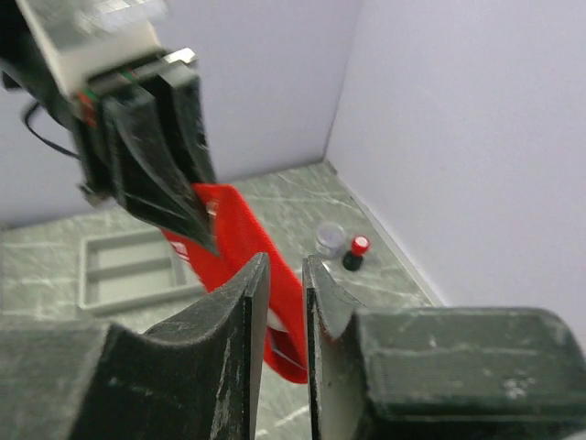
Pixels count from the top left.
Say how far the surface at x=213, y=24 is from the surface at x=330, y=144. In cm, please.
43.4 cm

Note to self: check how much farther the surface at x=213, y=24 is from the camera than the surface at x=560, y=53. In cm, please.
15.8 cm

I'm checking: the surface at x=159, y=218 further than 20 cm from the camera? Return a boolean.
true

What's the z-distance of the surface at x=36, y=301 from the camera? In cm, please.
59.0 cm

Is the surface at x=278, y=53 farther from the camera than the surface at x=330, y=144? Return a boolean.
false

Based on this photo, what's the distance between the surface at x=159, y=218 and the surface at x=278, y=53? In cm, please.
54.9 cm

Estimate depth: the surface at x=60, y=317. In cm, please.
57.8 cm

